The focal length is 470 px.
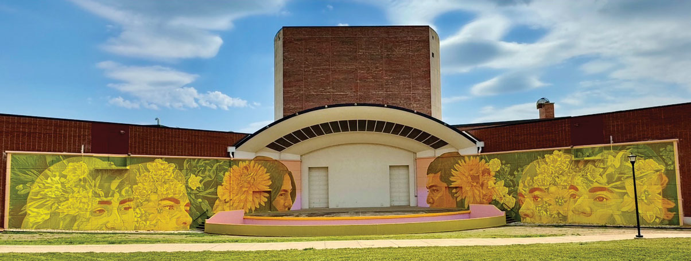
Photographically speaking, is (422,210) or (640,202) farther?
(422,210)

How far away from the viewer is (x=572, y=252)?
1150 cm

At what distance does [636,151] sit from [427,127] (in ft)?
34.2

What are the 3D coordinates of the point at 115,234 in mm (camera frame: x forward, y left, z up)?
(18719, 9148, -4124)

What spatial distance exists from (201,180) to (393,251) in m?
13.8

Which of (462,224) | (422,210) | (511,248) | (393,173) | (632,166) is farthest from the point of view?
(393,173)

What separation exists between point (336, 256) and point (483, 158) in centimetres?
1556

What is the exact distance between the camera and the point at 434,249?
12328 millimetres

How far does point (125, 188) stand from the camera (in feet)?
68.3

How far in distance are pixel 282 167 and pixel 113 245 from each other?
15081 mm

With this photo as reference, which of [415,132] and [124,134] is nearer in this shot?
[124,134]

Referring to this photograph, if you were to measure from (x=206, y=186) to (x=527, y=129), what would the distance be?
15917 mm

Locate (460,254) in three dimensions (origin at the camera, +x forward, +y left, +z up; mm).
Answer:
(11250, -2746, -2971)

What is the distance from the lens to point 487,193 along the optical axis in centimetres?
2445

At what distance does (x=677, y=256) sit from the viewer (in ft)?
34.8

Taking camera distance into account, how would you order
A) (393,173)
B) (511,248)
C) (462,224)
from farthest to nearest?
(393,173), (462,224), (511,248)

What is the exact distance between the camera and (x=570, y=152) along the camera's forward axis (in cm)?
2094

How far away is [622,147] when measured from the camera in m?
19.3

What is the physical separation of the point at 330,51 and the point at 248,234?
18189mm

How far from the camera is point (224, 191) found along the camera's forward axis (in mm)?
24109

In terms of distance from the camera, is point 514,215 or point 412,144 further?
point 412,144

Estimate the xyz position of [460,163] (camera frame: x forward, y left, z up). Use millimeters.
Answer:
(26328, -6425, -1827)

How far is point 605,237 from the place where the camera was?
50.0 feet
